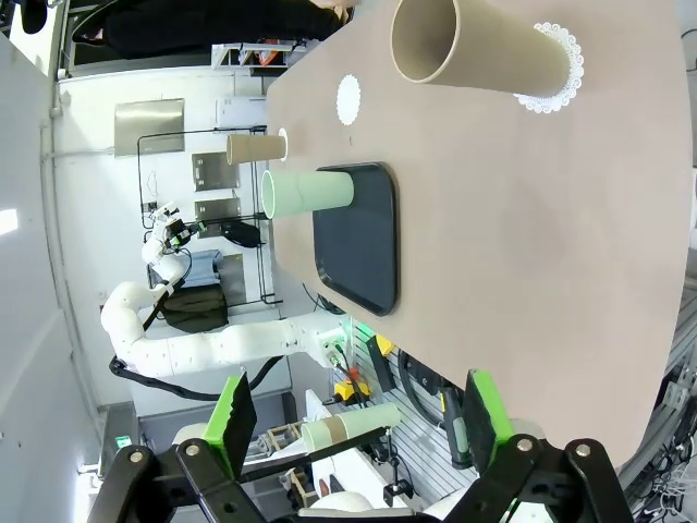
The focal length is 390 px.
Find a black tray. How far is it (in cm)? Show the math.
Location: (356, 262)
Endpoints: (354, 165), (357, 303)
Size in the image = √((357 - 354)² + (303 - 165)²) = 138 px
Physical size ≈ 26.2 cm
Depth = focal length · physical size / size in the image = 390 · 26.2 / 138 = 74.0 cm
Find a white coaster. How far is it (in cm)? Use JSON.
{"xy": [350, 87], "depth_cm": 69.1}
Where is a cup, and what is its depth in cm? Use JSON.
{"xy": [473, 46], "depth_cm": 23.3}
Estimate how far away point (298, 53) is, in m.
3.062
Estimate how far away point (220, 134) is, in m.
4.056
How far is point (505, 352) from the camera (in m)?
0.443
